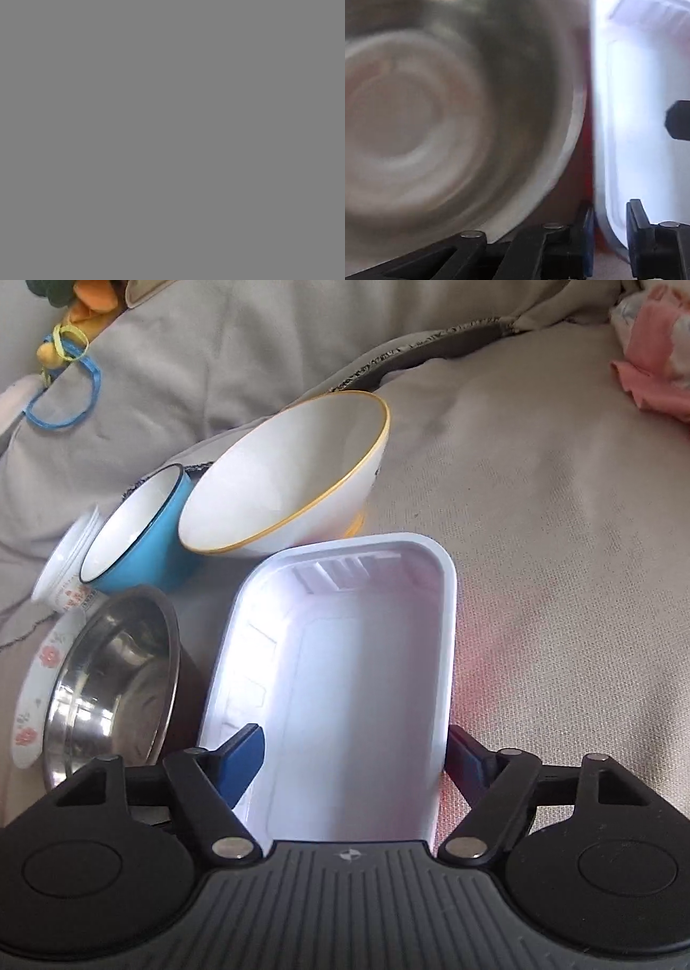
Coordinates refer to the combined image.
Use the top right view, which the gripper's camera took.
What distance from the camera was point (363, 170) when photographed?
0.199 metres

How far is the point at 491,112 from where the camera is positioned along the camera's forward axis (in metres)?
0.222

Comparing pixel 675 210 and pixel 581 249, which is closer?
pixel 581 249

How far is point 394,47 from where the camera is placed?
0.745ft

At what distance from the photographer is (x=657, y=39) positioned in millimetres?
264

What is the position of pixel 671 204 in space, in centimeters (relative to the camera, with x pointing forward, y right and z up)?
(21.4, 9.4, -4.1)

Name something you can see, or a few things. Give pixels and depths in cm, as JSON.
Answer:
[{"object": "steel bowl", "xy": [392, 88], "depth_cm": 22.1}, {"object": "white rectangular plastic tray", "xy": [682, 88], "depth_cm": 25.1}]

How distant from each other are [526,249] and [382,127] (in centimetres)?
14.9

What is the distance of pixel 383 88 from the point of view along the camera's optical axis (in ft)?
0.719

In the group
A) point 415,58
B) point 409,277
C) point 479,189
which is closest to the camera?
point 409,277

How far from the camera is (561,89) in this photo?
19.0 centimetres

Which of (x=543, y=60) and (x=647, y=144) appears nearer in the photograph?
(x=543, y=60)

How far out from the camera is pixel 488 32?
0.730 feet

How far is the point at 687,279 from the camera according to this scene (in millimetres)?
69

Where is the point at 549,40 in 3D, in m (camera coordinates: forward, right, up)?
(0.199, 0.016, 0.054)

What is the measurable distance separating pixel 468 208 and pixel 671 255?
0.123 meters

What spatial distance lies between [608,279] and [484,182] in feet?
0.280

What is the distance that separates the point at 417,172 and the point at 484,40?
0.089m
